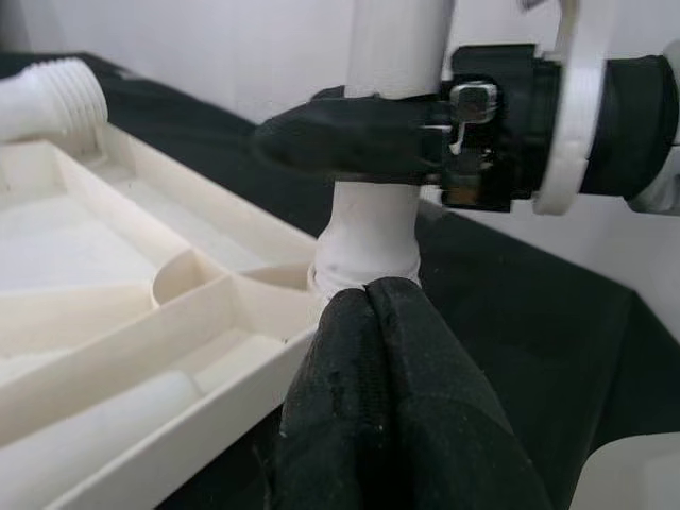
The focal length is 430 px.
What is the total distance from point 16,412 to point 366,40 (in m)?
0.167

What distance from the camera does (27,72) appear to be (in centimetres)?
30.2

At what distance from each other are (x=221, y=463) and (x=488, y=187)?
141mm

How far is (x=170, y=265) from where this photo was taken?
8.31 inches

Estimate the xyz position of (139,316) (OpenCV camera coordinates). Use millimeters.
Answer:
(-85, 26, 179)

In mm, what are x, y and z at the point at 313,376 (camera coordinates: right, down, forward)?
(-5, 19, 68)

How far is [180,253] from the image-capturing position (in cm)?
22.1

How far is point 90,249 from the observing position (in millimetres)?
252

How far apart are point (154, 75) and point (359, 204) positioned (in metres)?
0.578

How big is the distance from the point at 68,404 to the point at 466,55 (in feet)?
0.585

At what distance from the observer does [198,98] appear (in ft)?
1.869

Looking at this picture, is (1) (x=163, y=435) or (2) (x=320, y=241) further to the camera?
(2) (x=320, y=241)

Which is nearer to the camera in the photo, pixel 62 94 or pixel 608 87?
pixel 608 87

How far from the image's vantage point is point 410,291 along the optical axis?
83mm

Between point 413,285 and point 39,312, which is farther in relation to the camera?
point 39,312

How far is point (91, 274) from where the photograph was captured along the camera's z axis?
0.231 metres

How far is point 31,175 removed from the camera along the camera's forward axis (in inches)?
11.68

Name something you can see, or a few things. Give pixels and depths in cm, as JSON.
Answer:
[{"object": "leg", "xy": [387, 44], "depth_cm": 13.6}]
